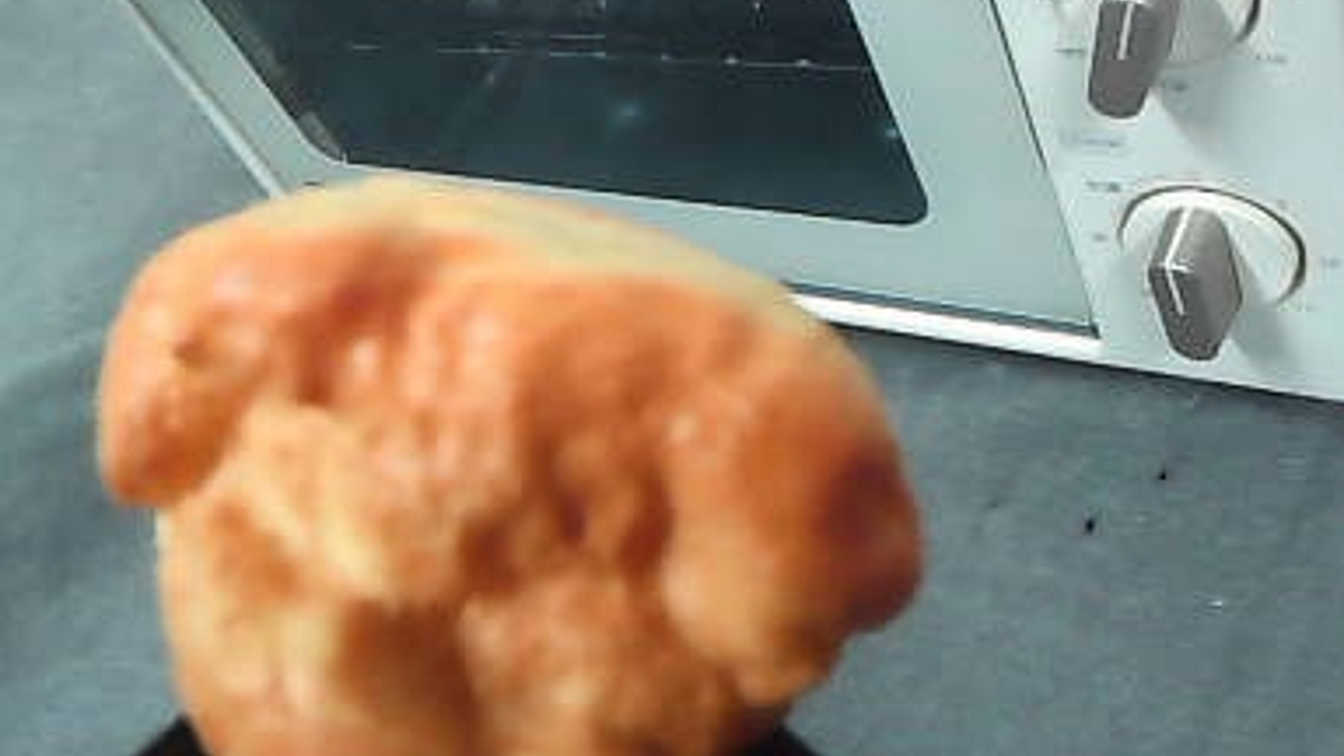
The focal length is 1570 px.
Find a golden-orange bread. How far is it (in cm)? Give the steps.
Pixel: (526, 488)
Opposite edges: (111, 343), (772, 725)
Size in pixels = √((772 − 111)² + (725 − 343)²) = 763 px
Real size ≈ 4.3 cm
Depth = focal length × real size ÷ size in pixels = 1570 × 4.3 ÷ 763 = 8.8 cm
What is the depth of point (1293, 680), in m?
0.352
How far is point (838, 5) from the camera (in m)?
0.349
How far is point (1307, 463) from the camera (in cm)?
38.3
